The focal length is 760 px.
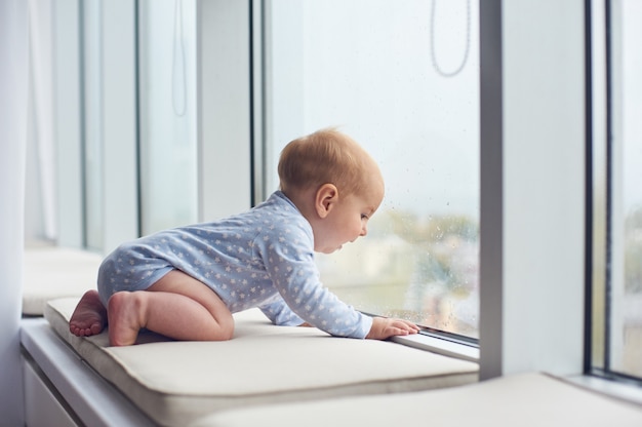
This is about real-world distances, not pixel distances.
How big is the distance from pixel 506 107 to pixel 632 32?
22cm

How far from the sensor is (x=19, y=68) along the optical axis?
165 centimetres

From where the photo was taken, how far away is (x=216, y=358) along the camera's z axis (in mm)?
1019

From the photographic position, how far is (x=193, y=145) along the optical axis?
2.50 m

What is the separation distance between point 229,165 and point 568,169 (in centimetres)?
119

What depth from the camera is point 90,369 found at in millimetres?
1180

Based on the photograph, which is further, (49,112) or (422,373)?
(49,112)

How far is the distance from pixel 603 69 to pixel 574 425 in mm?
508

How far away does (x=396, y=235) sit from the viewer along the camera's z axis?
1507mm

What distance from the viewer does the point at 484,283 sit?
37.9 inches

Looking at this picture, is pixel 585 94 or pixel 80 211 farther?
pixel 80 211

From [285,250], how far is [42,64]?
3.32 meters

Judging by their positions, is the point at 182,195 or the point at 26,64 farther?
the point at 182,195

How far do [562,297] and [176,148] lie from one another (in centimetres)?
187

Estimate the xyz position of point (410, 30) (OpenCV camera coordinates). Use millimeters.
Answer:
(170, -348, 1441)

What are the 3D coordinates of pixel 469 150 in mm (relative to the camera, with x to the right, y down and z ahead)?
(251, -107, 1288)

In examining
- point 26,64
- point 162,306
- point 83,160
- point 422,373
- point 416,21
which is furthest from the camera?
point 83,160

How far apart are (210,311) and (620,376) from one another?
2.02 feet

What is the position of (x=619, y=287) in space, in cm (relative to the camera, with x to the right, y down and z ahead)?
(39, 10, 99)

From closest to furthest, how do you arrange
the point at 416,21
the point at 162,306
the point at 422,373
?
the point at 422,373
the point at 162,306
the point at 416,21

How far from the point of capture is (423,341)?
3.96ft

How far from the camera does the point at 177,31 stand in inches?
101

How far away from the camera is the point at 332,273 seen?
72.2 inches
